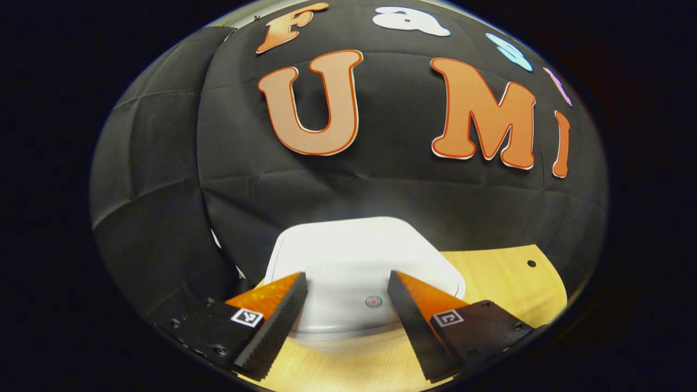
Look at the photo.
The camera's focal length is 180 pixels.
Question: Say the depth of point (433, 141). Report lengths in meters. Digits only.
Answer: 0.375

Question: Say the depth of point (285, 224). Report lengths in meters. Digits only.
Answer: 0.640

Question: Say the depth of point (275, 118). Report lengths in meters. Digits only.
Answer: 0.421

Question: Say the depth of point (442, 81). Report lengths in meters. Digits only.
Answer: 0.286

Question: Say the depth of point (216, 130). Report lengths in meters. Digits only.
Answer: 0.431

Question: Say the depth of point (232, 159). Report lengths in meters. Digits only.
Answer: 0.484

